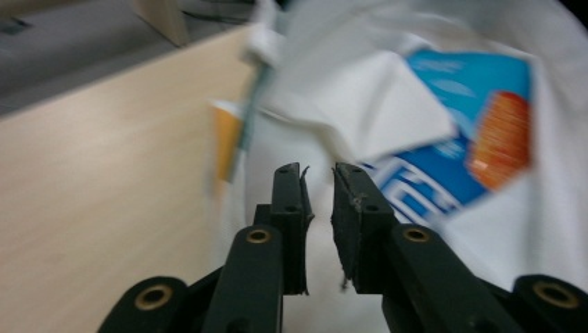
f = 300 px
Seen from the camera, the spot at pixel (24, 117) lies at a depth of 32 cm.
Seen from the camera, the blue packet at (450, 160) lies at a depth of 18 cm.
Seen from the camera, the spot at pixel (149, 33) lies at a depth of 194 cm.
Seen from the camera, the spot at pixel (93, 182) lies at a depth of 27 cm.
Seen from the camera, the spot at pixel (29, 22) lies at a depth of 197 cm.
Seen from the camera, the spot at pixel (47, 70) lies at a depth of 163 cm.
